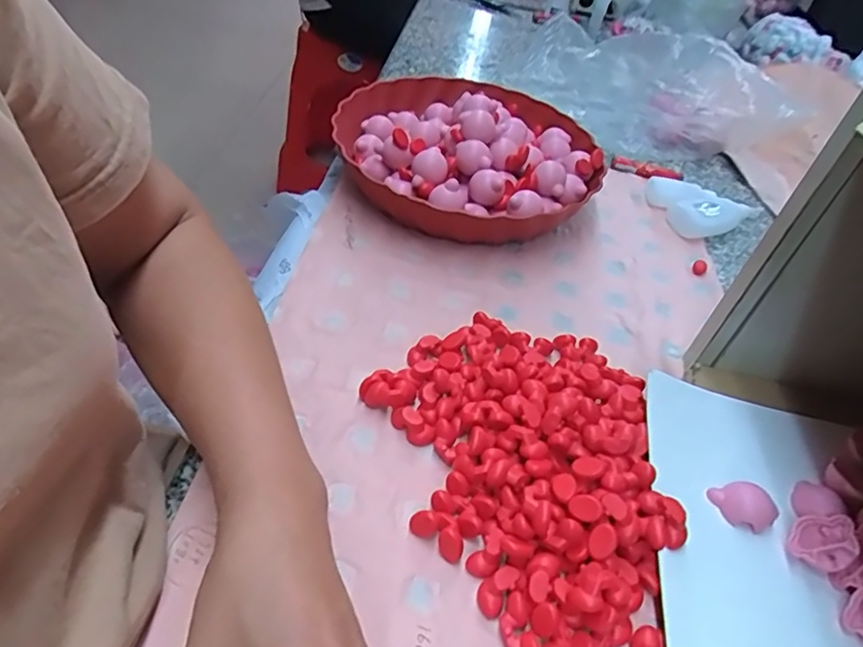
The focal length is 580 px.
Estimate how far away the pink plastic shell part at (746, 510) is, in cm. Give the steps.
Edges: (727, 484), (765, 529)
Actual size ≈ 3.3 cm
Apparent size = sqrt((765 - 727)^2 + (529 - 484)^2) = 59 px
Depth = focal length * actual size / apparent size = 580 * 3.3 / 59 = 32.4 cm
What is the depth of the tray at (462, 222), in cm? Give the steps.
Edges: (331, 124), (606, 174)
Actual size ≈ 25.9 cm
Apparent size = sqrt((606 - 331)^2 + (174 - 124)^2) = 280 px
Depth = focal length * actual size / apparent size = 580 * 25.9 / 280 = 53.6 cm
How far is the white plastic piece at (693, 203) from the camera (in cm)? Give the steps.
Edges: (645, 183), (741, 221)
Actual size ≈ 10.0 cm
Apparent size = sqrt((741 - 645)^2 + (221 - 183)^2) = 103 px
Depth = focal length * actual size / apparent size = 580 * 10.0 / 103 = 56.3 cm
